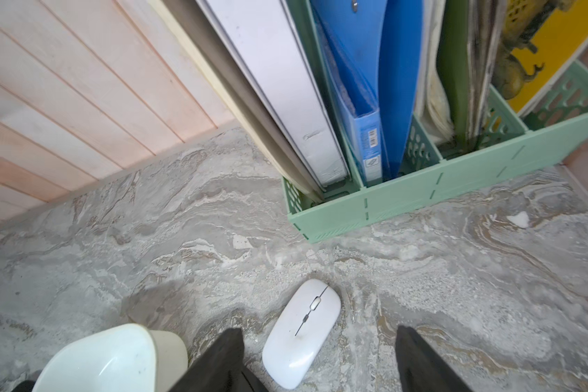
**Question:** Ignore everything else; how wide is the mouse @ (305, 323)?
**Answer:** About 5.9 centimeters, judging by the image.

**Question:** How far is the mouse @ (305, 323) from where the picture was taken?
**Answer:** The camera is 26.5 centimeters from the mouse @ (305, 323).

